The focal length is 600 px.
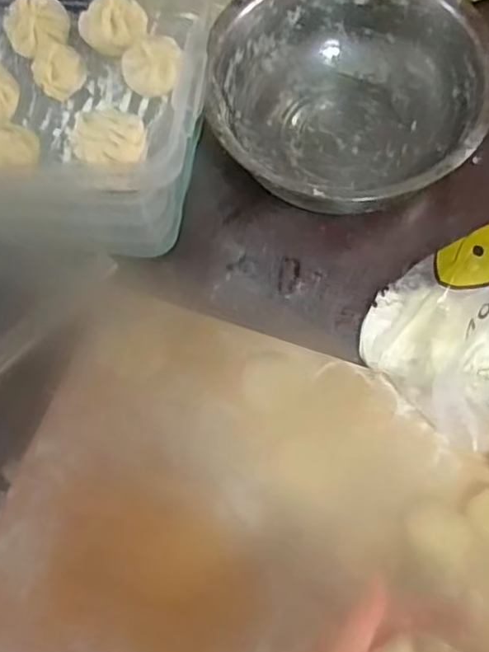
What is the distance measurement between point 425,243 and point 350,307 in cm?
10.6

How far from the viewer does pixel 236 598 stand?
0.496m

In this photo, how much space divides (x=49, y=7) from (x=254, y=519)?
51.5cm

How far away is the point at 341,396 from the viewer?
0.555 meters

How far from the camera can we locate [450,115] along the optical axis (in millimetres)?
663

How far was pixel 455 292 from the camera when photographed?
0.528m

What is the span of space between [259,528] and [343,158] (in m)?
0.413

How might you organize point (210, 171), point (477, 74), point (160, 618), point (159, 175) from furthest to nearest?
1. point (210, 171)
2. point (477, 74)
3. point (159, 175)
4. point (160, 618)

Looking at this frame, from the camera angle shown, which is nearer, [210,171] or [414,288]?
[414,288]

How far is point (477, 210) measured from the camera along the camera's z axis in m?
0.658

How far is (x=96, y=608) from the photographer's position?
1.636ft

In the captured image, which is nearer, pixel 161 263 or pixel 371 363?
pixel 371 363

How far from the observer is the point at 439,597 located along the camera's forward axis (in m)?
0.481

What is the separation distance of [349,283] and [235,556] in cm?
29.4

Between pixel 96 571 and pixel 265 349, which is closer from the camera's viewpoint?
pixel 96 571

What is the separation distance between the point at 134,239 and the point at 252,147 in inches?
6.97

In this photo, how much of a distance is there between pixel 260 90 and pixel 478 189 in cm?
26.8

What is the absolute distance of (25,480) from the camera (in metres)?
0.549

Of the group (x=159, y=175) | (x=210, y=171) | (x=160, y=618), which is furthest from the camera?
(x=210, y=171)

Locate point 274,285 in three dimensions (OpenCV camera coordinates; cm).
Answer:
(3.1, -4.0, 62.9)

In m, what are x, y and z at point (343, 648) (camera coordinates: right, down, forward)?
(0.056, 0.184, 0.323)

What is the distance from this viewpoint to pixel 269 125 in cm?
70.0

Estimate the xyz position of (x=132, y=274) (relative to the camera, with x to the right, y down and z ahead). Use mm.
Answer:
(-114, -50, 622)
